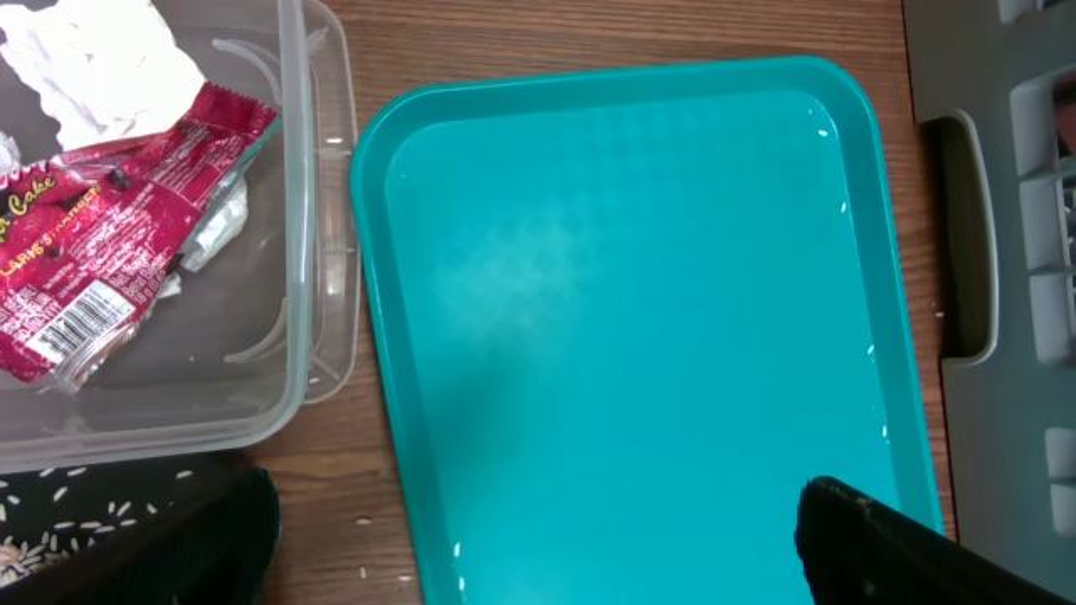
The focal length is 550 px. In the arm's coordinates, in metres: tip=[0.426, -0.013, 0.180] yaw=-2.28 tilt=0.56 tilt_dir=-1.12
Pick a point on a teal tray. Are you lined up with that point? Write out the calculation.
Teal tray: pixel (644, 335)
Going straight down, the gripper lands at: (447, 387)
Gap right in the picture ≈ 0.105 m
Gap up in the picture ≈ 0.027 m
Picture right, in the arm's axes = (cos(yaw), sin(yaw)) = (cos(-2.28), sin(-2.28)) = (-0.651, -0.759)
Picture up, in the arm's axes = (-sin(yaw), cos(yaw)) = (0.759, -0.651)
Move = gap right * picture right + gap up * picture up = 0.105 * (-0.651, -0.759) + 0.027 * (0.759, -0.651) = (-0.048, -0.097) m
Goal = tip + move = (0.426, -0.013) + (-0.048, -0.097) = (0.378, -0.110) m
Distance to move = sqrt((-0.048)^2 + (-0.097)^2) = 0.108 m
Lined up (within 0.02 m)? 0.108 >= 0.02, so no
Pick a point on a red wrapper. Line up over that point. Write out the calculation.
Red wrapper: pixel (106, 204)
Going straight down, the gripper lands at: (447, 387)
Gap right in the picture ≈ -0.131 m
Gap up in the picture ≈ 0.073 m
Picture right, in the arm's axes = (cos(yaw), sin(yaw)) = (cos(-2.28), sin(-2.28)) = (-0.651, -0.759)
Picture up, in the arm's axes = (-sin(yaw), cos(yaw)) = (0.759, -0.651)
Move = gap right * picture right + gap up * picture up = -0.131 * (-0.651, -0.759) + 0.073 * (0.759, -0.651) = (0.141, 0.052) m
Goal = tip + move = (0.426, -0.013) + (0.141, 0.052) = (0.567, 0.039) m
Distance to move = sqrt(0.141^2 + 0.052^2) = 0.150 m
Lined up before moving (within 0.02 m)? 0.150 >= 0.02, so no
